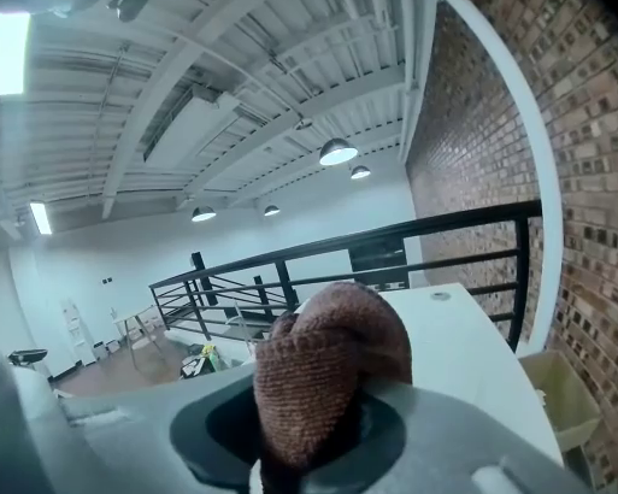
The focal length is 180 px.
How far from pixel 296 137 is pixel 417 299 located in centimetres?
387.8

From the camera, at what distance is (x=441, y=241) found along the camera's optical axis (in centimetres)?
291.3

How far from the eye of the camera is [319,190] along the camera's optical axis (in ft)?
20.23

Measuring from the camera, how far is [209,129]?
1.91 meters

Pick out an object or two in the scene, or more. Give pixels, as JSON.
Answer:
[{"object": "brown cloth", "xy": [322, 353]}]

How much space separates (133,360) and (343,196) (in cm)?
641.6

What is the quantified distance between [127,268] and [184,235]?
168.1 centimetres

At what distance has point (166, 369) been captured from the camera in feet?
5.31

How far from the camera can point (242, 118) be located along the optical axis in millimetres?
2380

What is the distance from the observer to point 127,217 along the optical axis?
297.6 centimetres

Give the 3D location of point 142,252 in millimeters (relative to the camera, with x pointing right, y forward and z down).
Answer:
(-3744, 3206, 13)

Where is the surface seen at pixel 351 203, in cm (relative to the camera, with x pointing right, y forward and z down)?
(136.4, 586.7, -143.1)

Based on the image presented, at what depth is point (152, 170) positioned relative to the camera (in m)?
2.58

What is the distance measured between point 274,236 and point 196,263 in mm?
3914

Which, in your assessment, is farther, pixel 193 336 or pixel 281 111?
pixel 281 111

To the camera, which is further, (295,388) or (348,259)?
(348,259)

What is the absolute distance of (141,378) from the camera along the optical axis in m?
1.38
